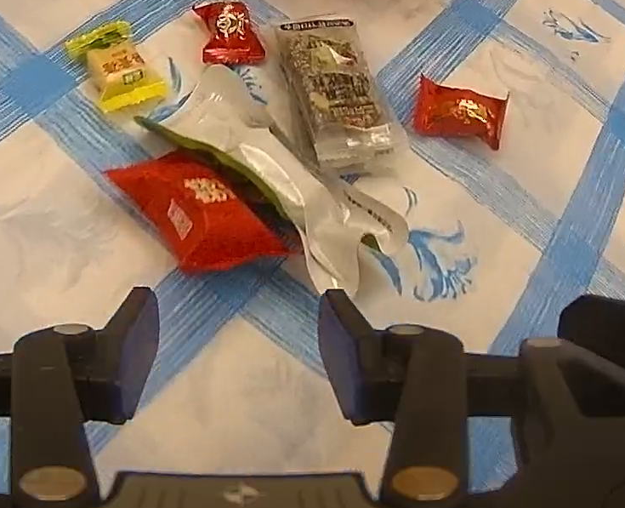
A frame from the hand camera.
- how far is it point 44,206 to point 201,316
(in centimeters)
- approximately 7.7 cm
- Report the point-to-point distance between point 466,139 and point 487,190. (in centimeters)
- approximately 3.0 cm
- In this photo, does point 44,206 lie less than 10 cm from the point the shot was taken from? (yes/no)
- no
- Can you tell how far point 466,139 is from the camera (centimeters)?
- approximately 30.6 cm
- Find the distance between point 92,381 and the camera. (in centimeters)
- approximately 9.0 cm
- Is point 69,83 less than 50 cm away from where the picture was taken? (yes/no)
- yes
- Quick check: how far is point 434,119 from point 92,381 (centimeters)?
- approximately 23.9 cm
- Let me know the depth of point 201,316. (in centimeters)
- approximately 23.3 cm
